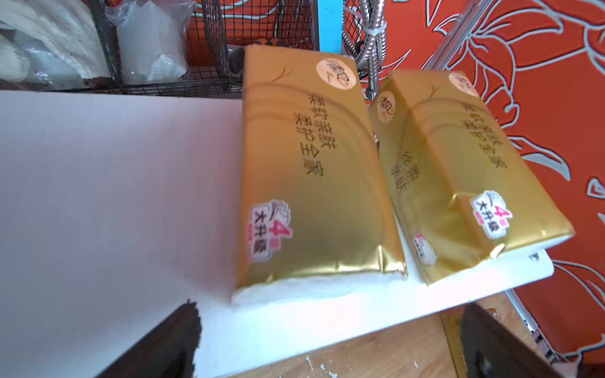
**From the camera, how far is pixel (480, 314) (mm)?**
83 mm

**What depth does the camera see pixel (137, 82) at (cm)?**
29.1 cm

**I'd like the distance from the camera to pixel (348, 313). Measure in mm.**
178 mm

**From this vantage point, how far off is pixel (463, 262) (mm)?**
160 mm

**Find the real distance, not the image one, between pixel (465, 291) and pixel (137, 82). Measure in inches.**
14.5 in

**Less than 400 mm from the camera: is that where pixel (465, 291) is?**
yes

